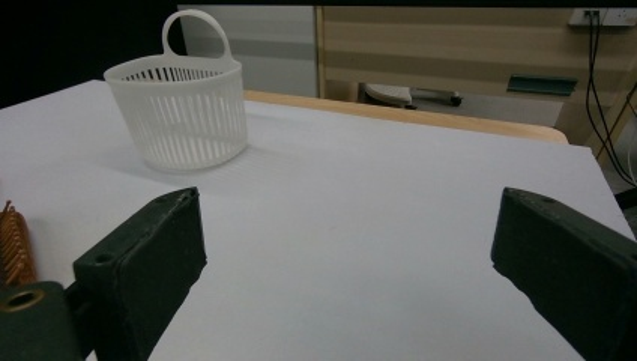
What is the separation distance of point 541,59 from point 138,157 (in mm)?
1354

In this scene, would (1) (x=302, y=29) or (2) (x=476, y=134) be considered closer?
(2) (x=476, y=134)

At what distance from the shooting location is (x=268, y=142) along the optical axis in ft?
1.28

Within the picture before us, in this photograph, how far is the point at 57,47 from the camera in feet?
4.23

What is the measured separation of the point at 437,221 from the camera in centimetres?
26.2

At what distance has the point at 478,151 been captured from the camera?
35.4cm

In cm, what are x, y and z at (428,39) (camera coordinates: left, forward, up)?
(-43.9, 128.5, 55.5)

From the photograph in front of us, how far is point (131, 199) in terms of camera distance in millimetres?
304

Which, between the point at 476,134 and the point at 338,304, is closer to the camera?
the point at 338,304

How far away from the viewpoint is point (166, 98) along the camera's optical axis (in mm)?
290

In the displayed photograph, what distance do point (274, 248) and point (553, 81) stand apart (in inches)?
54.06

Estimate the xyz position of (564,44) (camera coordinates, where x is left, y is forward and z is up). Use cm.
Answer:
(-85.1, 111.9, 46.9)

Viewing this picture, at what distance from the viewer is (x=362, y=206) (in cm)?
28.2

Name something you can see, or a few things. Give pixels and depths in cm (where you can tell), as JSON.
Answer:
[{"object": "basket", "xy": [181, 113], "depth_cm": 30.1}, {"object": "hairbrush", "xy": [14, 241]}]

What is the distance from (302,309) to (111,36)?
1.69 m

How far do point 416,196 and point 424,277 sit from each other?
0.299 ft

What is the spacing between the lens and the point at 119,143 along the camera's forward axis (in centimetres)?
40.4

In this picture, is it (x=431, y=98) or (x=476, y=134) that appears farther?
(x=431, y=98)
